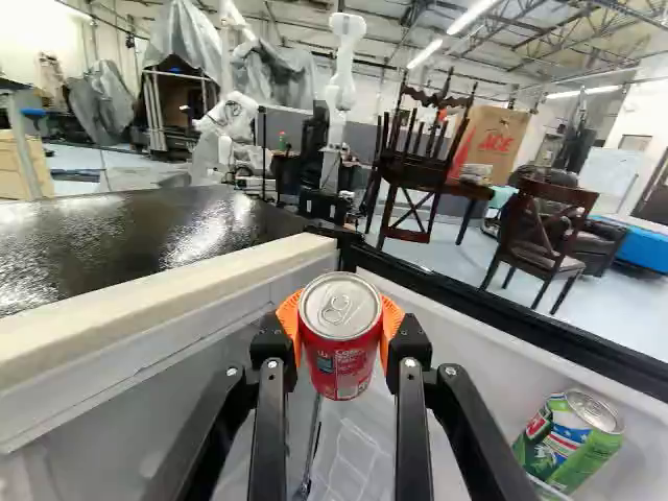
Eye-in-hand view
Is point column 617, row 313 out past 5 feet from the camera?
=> yes
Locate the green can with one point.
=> column 570, row 439
